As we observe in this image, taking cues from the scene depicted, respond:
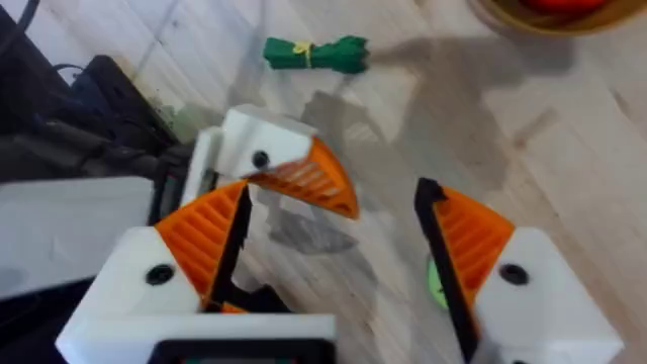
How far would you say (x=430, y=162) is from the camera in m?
0.37

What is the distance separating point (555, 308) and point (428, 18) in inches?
11.85

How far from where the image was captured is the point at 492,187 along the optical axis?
367mm

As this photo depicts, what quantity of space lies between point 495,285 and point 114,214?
194 mm

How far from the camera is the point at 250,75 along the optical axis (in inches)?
15.26

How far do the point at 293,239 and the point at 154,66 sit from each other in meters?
0.25

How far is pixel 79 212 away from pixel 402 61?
0.28 meters

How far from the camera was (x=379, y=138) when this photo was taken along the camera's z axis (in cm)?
37.7

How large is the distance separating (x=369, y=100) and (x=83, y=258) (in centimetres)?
27.0

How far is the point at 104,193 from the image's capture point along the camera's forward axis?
19.9 cm

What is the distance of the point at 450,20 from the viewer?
330 mm

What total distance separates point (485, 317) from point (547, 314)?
15mm

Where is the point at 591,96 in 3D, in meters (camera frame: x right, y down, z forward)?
(0.232, -0.071, 0.324)

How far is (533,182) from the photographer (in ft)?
1.17

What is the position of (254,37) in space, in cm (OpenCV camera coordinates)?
(-7.4, -14.1, 37.4)

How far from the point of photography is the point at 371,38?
350 millimetres

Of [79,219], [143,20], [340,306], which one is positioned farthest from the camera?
[340,306]

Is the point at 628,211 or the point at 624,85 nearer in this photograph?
the point at 624,85

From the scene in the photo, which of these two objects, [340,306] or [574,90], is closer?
[574,90]

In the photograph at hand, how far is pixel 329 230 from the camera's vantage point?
0.42 m

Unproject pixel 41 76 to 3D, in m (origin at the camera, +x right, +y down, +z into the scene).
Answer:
(-0.344, -0.121, 0.444)

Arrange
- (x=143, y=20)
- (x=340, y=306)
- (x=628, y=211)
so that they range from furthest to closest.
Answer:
1. (x=340, y=306)
2. (x=143, y=20)
3. (x=628, y=211)

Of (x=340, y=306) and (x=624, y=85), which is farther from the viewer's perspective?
(x=340, y=306)
